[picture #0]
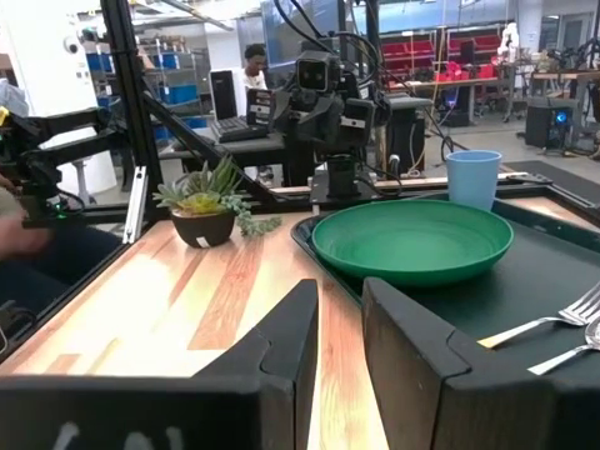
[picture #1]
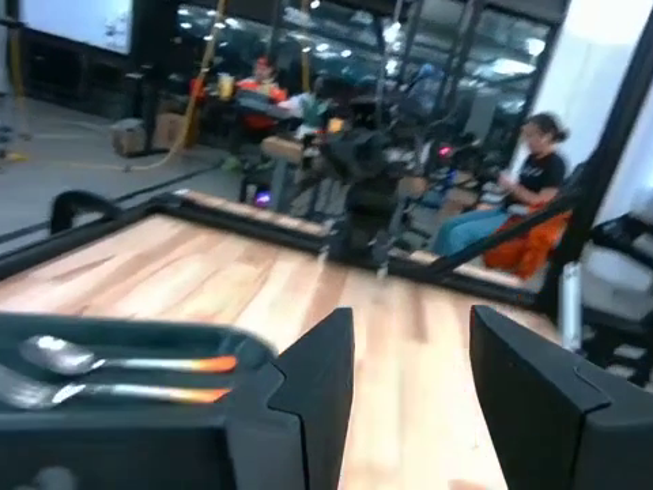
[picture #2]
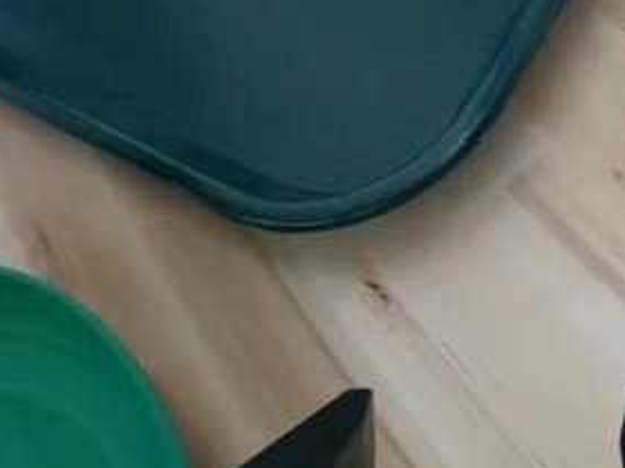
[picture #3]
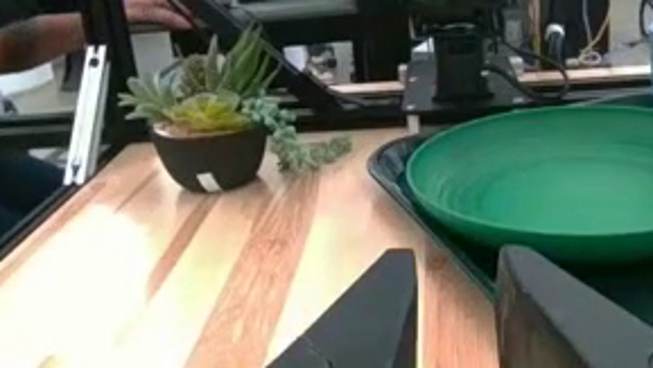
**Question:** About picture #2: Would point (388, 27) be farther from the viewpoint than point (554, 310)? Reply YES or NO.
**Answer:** YES

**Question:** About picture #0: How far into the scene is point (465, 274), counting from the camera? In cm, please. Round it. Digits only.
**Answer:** 45

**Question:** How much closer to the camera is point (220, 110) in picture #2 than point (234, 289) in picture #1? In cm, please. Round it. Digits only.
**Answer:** 30

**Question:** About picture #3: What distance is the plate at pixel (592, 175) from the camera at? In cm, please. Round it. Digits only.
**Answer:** 58

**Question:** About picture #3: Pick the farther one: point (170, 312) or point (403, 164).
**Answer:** point (403, 164)

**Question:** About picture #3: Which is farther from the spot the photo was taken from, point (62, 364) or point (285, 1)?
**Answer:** point (285, 1)

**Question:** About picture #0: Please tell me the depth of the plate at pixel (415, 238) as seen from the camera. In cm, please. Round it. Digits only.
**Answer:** 59

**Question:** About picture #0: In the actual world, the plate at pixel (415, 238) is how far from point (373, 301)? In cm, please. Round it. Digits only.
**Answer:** 52

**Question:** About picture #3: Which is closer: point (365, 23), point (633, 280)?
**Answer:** point (633, 280)

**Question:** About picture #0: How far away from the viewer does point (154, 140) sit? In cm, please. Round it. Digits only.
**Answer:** 71

